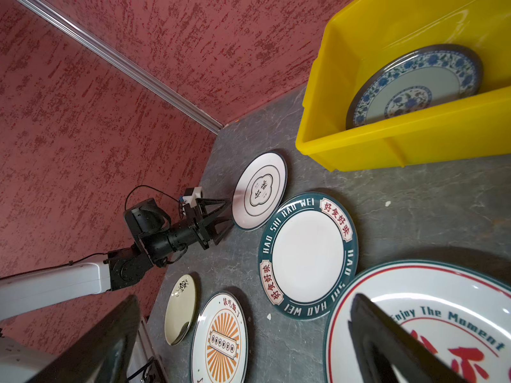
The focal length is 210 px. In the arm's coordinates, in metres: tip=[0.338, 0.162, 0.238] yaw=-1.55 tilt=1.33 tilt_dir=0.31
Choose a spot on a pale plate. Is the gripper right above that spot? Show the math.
Pale plate: pixel (308, 250)
Spot straight below the gripper: (426, 357)
Gap right in the image: about -0.092 m
Gap up in the image: about 0.134 m
Image right, in the arm's axes = (cos(yaw), sin(yaw)) = (cos(-1.55), sin(-1.55)) = (0.021, -1.000)
Image up, in the arm's axes = (-sin(yaw), cos(yaw)) = (1.000, 0.021)
Move = gap right * image right + gap up * image up = -0.092 * (0.021, -1.000) + 0.134 * (1.000, 0.021) = (0.132, 0.095) m
Goal = tip + move = (0.338, 0.162) + (0.132, 0.095) = (0.470, 0.257) m
Distance to move = sqrt(0.132^2 + 0.095^2) = 0.163 m
Lined up (within 0.02 m)? 0.163 >= 0.02, so no
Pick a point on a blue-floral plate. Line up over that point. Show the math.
Blue-floral plate: pixel (433, 76)
Spot straight below the gripper: (426, 357)
Gap right in the image: about 0.153 m
Gap up in the image: about 0.265 m
Image right, in the arm's axes = (cos(yaw), sin(yaw)) = (cos(-1.55), sin(-1.55)) = (0.021, -1.000)
Image up, in the arm's axes = (-sin(yaw), cos(yaw)) = (1.000, 0.021)
Move = gap right * image right + gap up * image up = 0.153 * (0.021, -1.000) + 0.265 * (1.000, 0.021) = (0.268, -0.147) m
Goal = tip + move = (0.338, 0.162) + (0.268, -0.147) = (0.606, 0.015) m
Distance to move = sqrt(0.268^2 + (-0.147)^2) = 0.306 m
Already lined up (within 0.02 m)? 0.306 >= 0.02, so no
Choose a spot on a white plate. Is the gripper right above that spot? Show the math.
White plate: pixel (261, 185)
Spot straight below the gripper: (426, 357)
Gap right in the image: about -0.175 m
Gap up in the image: about 0.318 m
Image right, in the arm's axes = (cos(yaw), sin(yaw)) = (cos(-1.55), sin(-1.55)) = (0.021, -1.000)
Image up, in the arm's axes = (-sin(yaw), cos(yaw)) = (1.000, 0.021)
Move = gap right * image right + gap up * image up = -0.175 * (0.021, -1.000) + 0.318 * (1.000, 0.021) = (0.314, 0.182) m
Goal = tip + move = (0.338, 0.162) + (0.314, 0.182) = (0.652, 0.344) m
Distance to move = sqrt(0.314^2 + 0.182^2) = 0.363 m
Lined up (within 0.02 m)? 0.363 >= 0.02, so no
